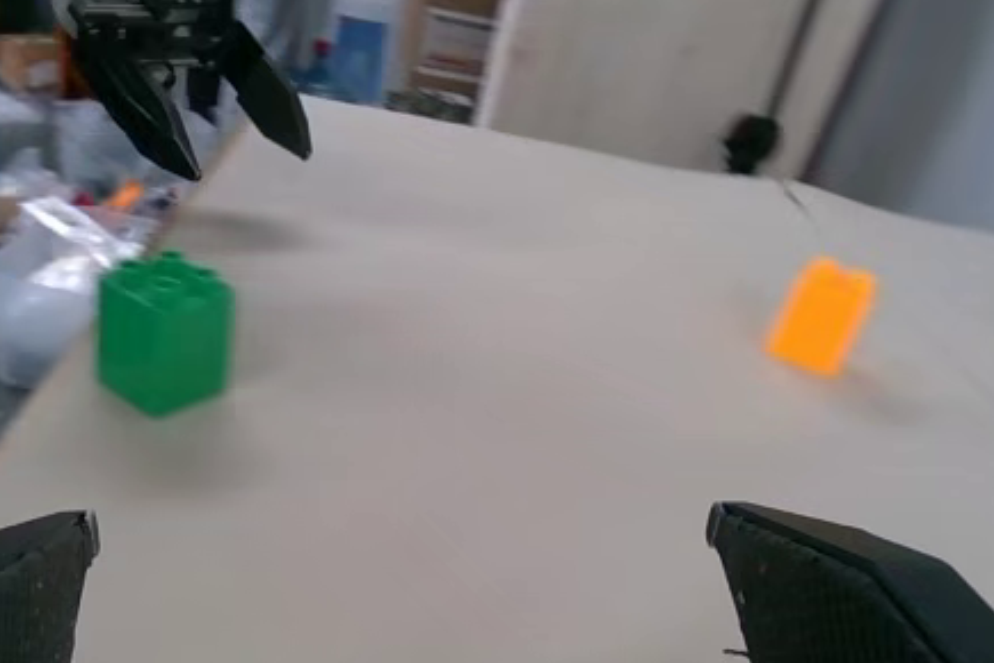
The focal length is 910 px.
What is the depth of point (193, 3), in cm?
39.3
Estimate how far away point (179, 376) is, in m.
0.29
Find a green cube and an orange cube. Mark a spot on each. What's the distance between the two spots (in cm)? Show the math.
Green cube: at (165, 312), depth ~ 27.4 cm
Orange cube: at (826, 312), depth ~ 40.5 cm
Gap across the image ~ 26.9 cm
Depth gap = 40.5 - 27.4 = 13.1 cm
Distance = sqrt(gap across the image**2 + depth gap**2) = sqrt(26.9**2 + 13.1**2) = 29.9 cm
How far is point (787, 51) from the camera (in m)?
1.09
